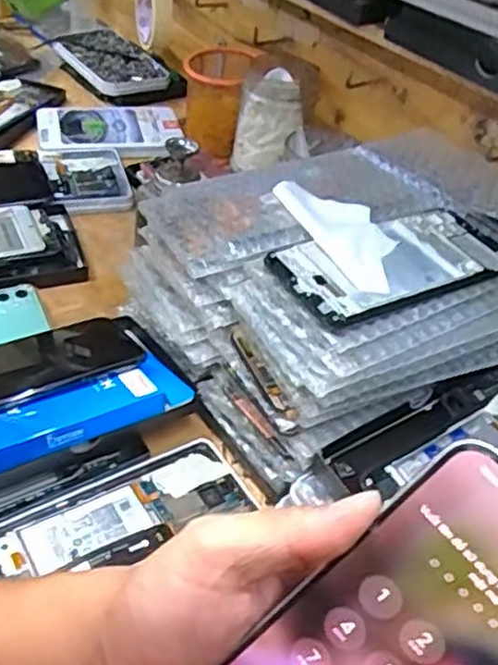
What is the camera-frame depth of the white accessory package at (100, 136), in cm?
79.7
